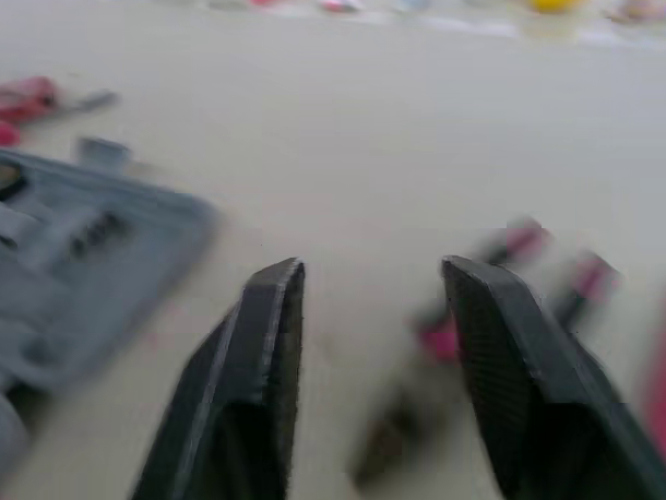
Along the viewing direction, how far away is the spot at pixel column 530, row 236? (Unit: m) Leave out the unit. 0.220
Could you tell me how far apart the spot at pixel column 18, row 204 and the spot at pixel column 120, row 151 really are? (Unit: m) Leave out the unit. 0.070
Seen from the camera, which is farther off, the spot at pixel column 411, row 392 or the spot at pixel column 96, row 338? spot at pixel column 96, row 338
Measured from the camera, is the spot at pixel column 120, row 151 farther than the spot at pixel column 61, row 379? Yes
